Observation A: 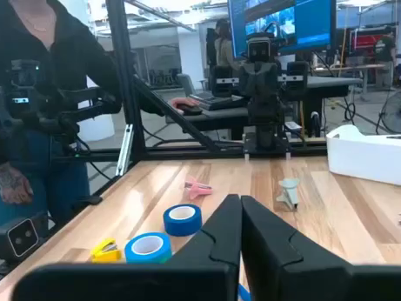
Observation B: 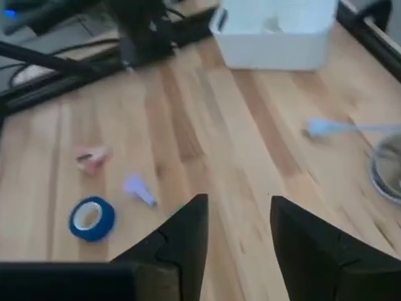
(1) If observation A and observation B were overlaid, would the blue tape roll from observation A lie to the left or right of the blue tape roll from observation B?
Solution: right
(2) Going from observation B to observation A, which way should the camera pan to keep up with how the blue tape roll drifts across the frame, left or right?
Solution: right
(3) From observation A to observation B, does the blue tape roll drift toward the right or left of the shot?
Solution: left
